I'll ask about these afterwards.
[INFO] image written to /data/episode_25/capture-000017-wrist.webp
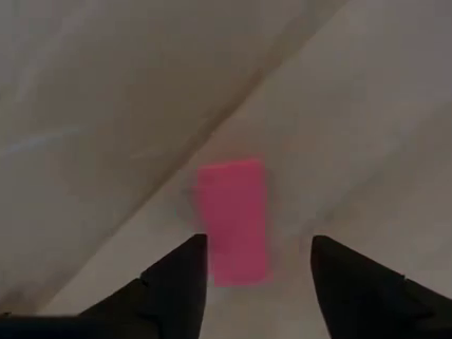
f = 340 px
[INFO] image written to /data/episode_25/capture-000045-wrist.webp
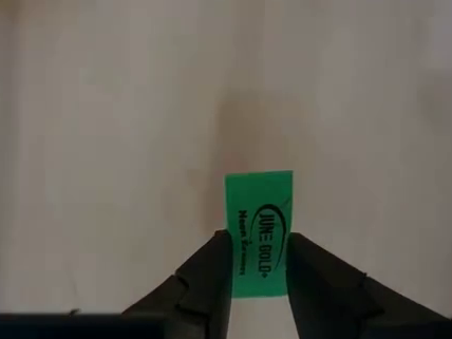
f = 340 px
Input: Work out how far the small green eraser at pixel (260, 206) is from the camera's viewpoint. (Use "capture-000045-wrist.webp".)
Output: Approximately 103 millimeters
